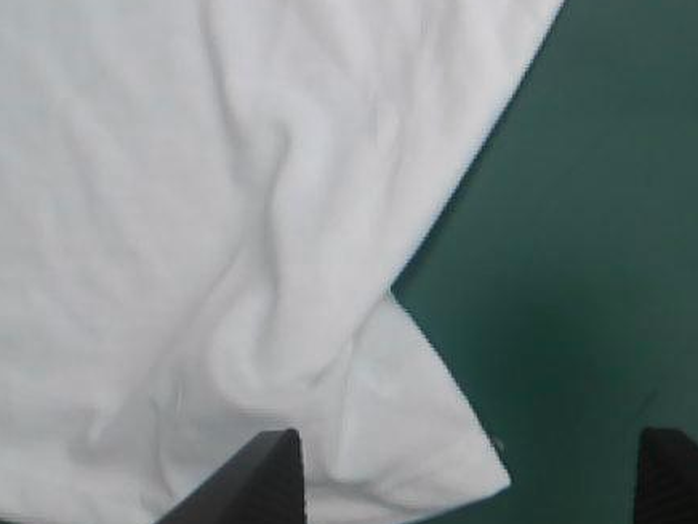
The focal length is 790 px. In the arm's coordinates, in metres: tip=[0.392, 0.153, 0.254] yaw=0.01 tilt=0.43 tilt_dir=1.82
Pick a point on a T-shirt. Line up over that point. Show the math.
T-shirt: pixel (184, 204)
Spot straight below the gripper: (506, 394)
Error right in the picture ≈ -0.121 m
Error up in the picture ≈ 0.067 m
Picture right, in the arm's axes = (cos(yaw), sin(yaw)) = (cos(0.01), sin(0.01)) = (1.000, 0.010)
Picture up, in the arm's axes = (-sin(yaw), cos(yaw)) = (-0.010, 1.000)
Move = error right × picture right + error up × picture up = -0.121 × (1.000, 0.010) + 0.067 × (-0.010, 1.000) = (-0.122, 0.066) m
New position = tip + move = (0.392, 0.153) + (-0.122, 0.066) = (0.270, 0.219) m
Distance to move = √((-0.122)² + 0.066²) = 0.139 m
Lined up before the move (within 0.02 m)? 0.139 ≥ 0.02, so no
